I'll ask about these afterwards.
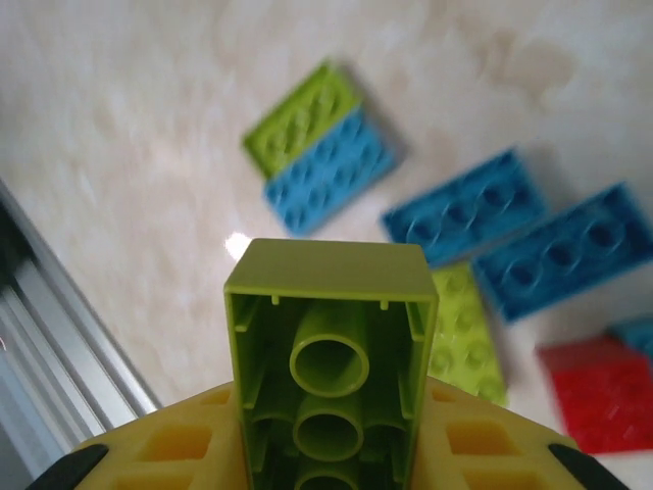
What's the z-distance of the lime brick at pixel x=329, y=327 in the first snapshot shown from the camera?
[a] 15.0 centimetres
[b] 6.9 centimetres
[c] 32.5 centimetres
b
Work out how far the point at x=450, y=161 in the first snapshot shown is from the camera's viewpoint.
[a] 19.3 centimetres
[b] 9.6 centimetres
a
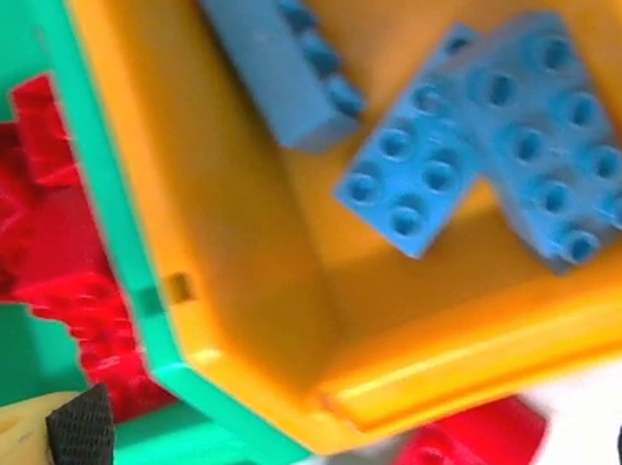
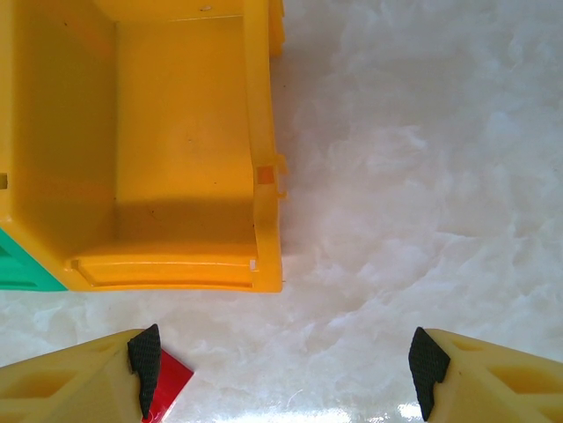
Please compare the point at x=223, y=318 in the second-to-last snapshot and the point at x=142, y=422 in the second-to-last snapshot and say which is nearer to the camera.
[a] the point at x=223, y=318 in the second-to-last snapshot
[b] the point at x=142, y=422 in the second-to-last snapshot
a
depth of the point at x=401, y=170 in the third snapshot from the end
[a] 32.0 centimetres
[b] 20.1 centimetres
b
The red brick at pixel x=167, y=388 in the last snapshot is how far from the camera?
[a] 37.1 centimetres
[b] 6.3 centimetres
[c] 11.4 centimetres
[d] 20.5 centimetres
d
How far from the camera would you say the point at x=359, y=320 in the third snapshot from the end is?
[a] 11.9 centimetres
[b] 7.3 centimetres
b
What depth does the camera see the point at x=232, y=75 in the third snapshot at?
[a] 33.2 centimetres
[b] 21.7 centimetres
b
